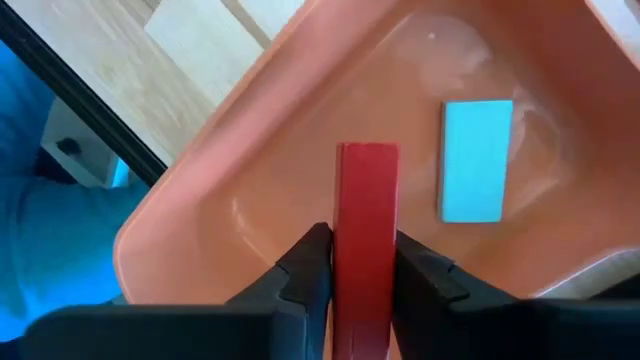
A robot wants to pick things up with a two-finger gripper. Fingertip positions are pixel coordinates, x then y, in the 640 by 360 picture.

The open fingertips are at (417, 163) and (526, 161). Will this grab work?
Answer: Yes

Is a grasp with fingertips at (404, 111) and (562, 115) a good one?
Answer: No

